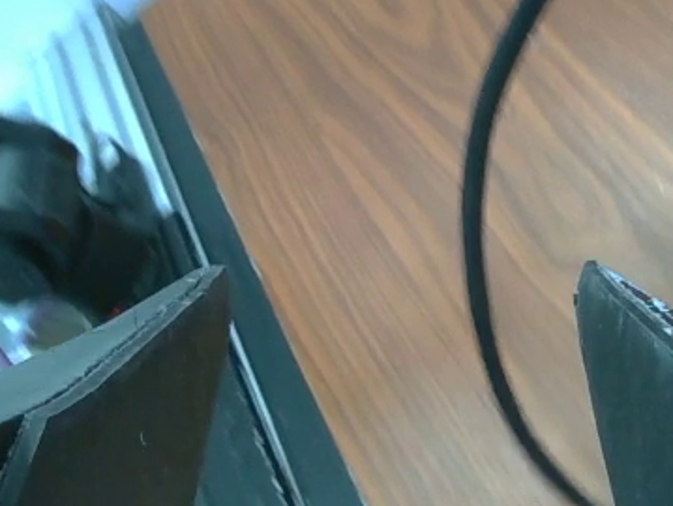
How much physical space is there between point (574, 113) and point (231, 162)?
0.784ft

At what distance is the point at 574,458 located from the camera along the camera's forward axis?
332 millimetres

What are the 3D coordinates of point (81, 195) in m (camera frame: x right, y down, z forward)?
(-0.147, -0.034, 0.440)

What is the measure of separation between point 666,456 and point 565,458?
0.836 ft

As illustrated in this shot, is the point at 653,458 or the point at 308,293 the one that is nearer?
the point at 653,458

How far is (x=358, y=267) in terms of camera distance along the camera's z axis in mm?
431

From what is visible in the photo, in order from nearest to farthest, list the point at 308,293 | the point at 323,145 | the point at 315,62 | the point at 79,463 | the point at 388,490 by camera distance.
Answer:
the point at 79,463, the point at 388,490, the point at 308,293, the point at 323,145, the point at 315,62

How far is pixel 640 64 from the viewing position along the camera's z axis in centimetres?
38.5

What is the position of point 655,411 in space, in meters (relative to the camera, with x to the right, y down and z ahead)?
(0.044, 0.022, 0.100)

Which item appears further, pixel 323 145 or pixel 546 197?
pixel 323 145

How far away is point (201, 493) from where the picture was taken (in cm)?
42.7

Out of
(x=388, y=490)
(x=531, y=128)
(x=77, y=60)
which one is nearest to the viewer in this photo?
(x=388, y=490)

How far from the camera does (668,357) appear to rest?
0.318ft

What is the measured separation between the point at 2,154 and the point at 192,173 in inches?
6.06

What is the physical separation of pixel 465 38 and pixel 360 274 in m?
0.164

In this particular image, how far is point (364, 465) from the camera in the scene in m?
0.385

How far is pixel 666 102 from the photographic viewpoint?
0.369 meters

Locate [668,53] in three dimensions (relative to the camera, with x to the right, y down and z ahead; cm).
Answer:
(18.0, -10.8, 37.9)

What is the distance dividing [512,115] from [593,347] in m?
0.302

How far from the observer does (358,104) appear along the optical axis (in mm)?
479

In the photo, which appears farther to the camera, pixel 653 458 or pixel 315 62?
pixel 315 62

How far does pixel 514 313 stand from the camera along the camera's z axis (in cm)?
37.1

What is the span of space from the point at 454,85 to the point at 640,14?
0.379 feet
